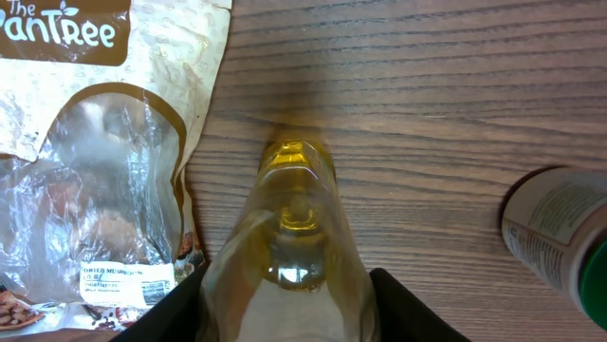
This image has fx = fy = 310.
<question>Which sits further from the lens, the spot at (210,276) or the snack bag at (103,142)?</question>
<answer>the snack bag at (103,142)</answer>
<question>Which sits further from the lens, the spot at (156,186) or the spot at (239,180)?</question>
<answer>the spot at (239,180)</answer>
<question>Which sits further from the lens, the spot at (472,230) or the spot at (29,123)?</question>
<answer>the spot at (472,230)</answer>
